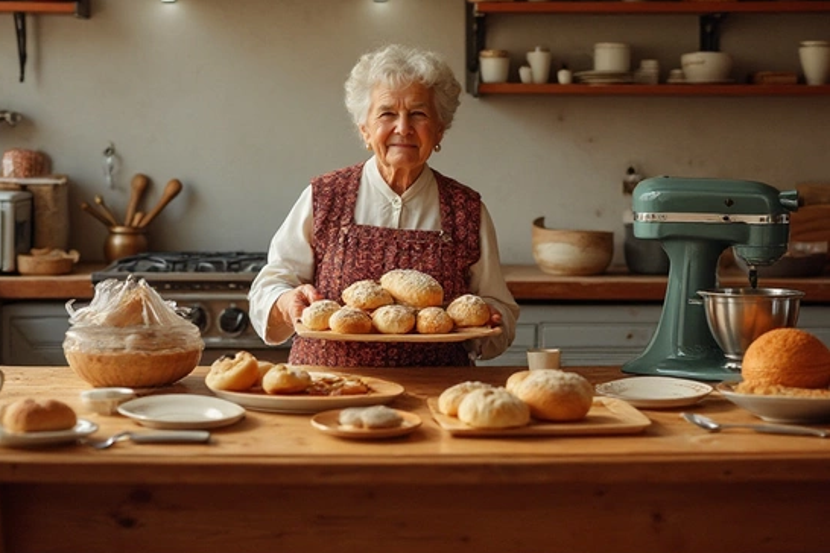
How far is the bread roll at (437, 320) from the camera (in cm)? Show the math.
Edges: (416, 321), (453, 321)
True size: about 7.4 cm
Size in the image = 453 - 416 = 37 px
Focal length: about 1290 px
Distance = focal length * true size / size in the image = 1290 * 7.4 / 37 = 258.0 cm
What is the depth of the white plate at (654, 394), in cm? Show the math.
Edges: (596, 391), (713, 391)
True size: about 22.3 cm
Size in the image = 713 - 596 = 117 px
Distance = focal length * true size / size in the image = 1290 * 22.3 / 117 = 245.9 cm
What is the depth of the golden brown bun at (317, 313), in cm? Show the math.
Edges: (303, 309), (339, 309)
True size: about 7.2 cm
Size in the image = 339 - 303 = 36 px
Distance = focal length * true size / size in the image = 1290 * 7.2 / 36 = 258.0 cm
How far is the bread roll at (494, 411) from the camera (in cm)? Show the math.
Edges: (457, 412), (530, 412)
True size: about 12.0 cm
Size in the image = 530 - 457 = 73 px
Distance = focal length * true size / size in the image = 1290 * 12.0 / 73 = 212.1 cm
